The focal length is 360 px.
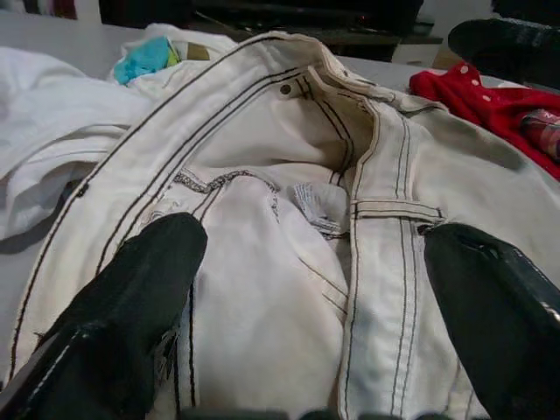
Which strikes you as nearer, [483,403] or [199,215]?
[483,403]

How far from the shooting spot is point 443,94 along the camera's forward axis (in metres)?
0.58

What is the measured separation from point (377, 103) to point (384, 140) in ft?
0.07

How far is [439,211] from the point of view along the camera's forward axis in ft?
0.68

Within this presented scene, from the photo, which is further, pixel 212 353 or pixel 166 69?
pixel 166 69

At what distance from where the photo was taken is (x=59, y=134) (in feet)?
0.65

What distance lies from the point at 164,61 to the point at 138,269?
45.1 centimetres

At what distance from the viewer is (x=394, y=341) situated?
0.497ft

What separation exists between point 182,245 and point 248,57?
208mm

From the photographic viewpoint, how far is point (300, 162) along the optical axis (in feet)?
0.89

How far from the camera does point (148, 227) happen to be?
0.09m

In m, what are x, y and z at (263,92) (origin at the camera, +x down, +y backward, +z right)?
(-0.089, -0.271, -0.017)

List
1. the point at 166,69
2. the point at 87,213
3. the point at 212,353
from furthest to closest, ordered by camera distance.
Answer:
the point at 166,69, the point at 87,213, the point at 212,353

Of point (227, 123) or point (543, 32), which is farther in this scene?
point (227, 123)

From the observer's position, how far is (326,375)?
14.1 centimetres

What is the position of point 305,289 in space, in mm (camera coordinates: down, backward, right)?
(33, -146, 8)

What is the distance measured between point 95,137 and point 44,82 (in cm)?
9.5

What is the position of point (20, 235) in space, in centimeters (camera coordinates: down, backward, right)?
(1.6, -20.0, -15.2)

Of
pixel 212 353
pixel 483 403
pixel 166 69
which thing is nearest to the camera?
pixel 483 403

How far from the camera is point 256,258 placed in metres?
0.15

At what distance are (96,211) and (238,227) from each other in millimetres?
74

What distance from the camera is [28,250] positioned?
0.20m
